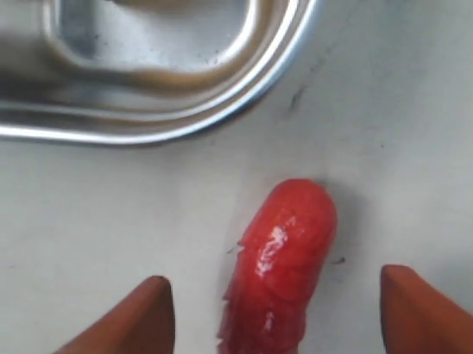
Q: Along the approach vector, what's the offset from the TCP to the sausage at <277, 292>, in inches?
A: Around 0.3 inches to go.
